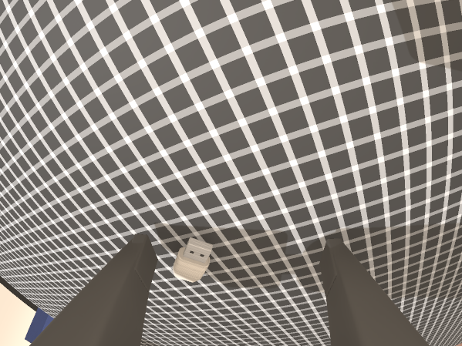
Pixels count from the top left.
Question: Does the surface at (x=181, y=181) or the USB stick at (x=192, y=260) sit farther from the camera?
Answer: The USB stick at (x=192, y=260).

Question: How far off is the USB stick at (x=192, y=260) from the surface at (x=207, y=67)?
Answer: 3.7 in.

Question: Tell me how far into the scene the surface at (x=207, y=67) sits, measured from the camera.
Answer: 3.2 in.

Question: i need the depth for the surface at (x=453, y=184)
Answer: 3.8 in.

